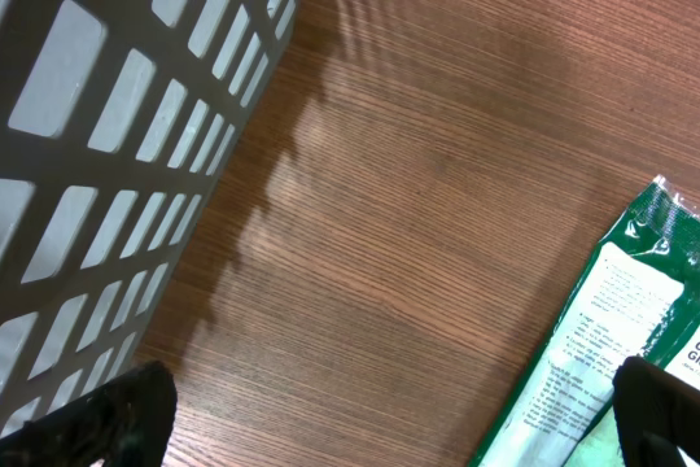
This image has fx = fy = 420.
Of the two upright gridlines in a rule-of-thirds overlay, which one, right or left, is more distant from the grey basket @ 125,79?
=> right
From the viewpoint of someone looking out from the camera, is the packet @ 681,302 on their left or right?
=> right
